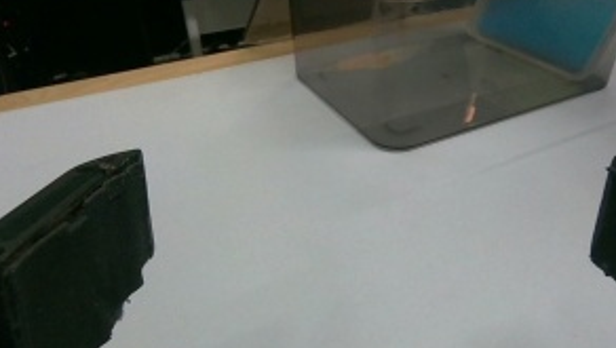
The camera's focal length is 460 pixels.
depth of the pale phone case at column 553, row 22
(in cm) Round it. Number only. 29
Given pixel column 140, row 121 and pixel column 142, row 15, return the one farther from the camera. pixel column 142, row 15
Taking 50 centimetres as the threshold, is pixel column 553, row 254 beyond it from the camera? No.
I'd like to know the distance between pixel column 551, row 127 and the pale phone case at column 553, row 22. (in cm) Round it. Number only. 7
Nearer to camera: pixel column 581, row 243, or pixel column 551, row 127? pixel column 581, row 243
